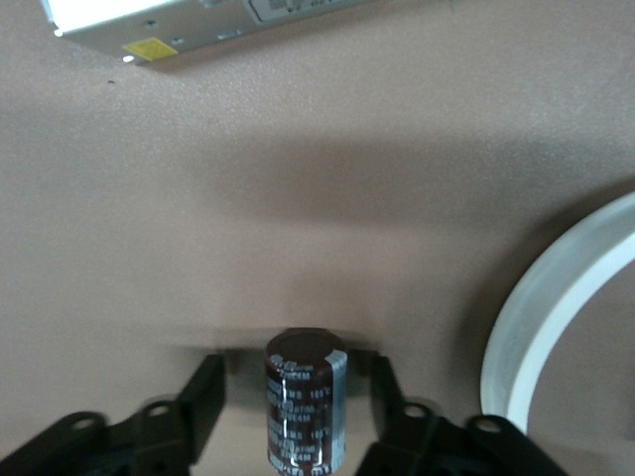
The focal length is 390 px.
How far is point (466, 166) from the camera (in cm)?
13.4
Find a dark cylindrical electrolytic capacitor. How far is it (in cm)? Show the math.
Position in the image: (303, 401)
Edges: (268, 402), (344, 402)
Size in the image = 344 - 268 = 76 px
Real size ≈ 2.7 cm
Distance = focal length · real size / size in the image = 390 · 2.7 / 76 = 13.9 cm
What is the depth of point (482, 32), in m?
0.123
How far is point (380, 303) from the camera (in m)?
0.149
